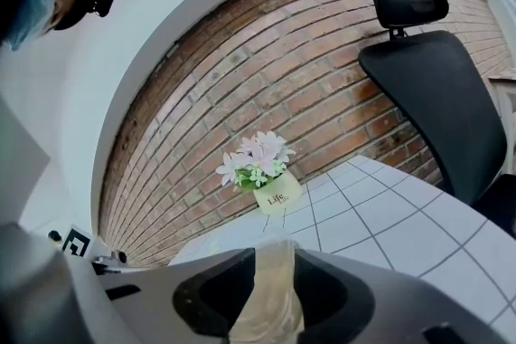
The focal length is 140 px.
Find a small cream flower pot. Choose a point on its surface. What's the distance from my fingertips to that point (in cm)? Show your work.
Where the fingertips would meet: pixel (263, 249), depth ≈ 10.7 cm
Small cream flower pot: pixel (277, 197), depth ≈ 33.1 cm
Ahead = object depth - fingertip depth = 33.1 - 10.7 = 22.4 cm
Right of the fingertips ≈ 2.2 cm
Down from the fingertips ≈ -2.1 cm
Total distance = sqrt(ahead^2 + right^2 + down^2) = sqrt(22.4^2 + 2.2^2 + (-2.1)^2) = 22.6 cm
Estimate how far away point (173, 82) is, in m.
0.38
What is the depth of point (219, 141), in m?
0.44
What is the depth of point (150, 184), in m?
0.56
